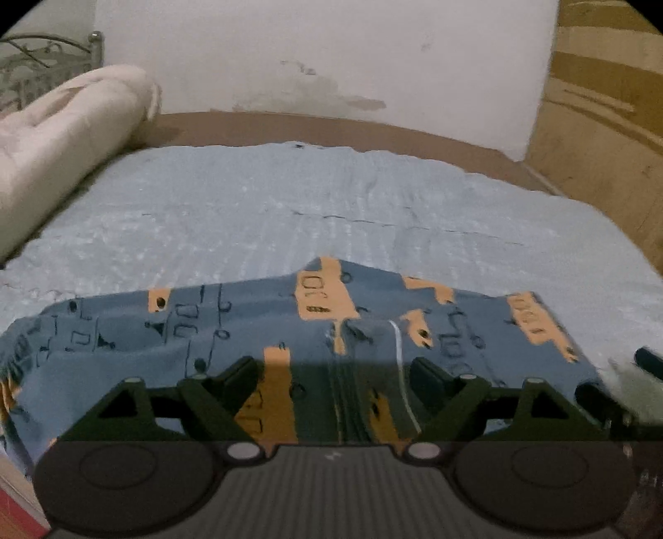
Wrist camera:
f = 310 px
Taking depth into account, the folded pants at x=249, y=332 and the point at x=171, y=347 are 2.0 in apart.
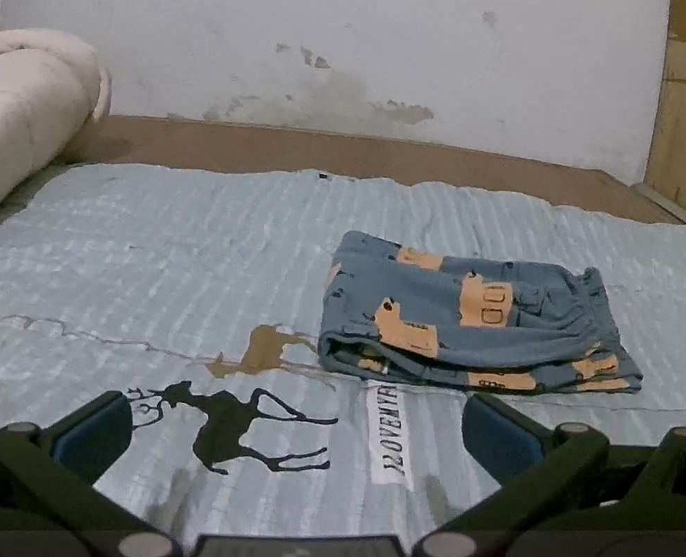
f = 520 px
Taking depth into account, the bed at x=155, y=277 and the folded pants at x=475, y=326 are 10.0 in apart.
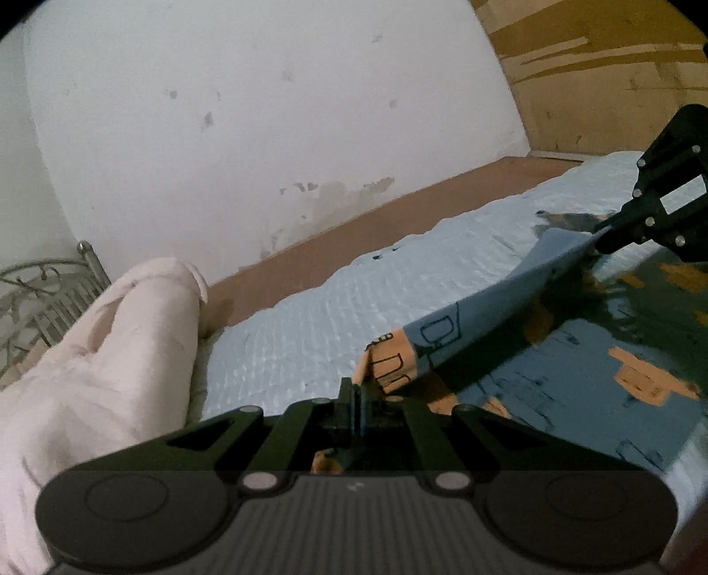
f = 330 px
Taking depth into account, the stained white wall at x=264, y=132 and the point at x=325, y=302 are 40.2 in apart.
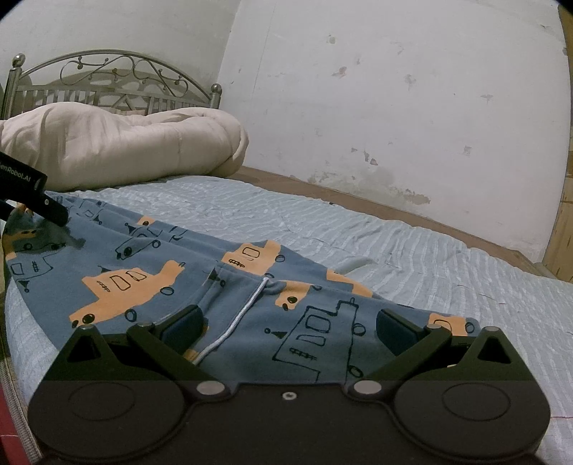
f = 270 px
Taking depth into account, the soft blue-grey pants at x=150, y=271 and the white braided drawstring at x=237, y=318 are 3.2 in apart.
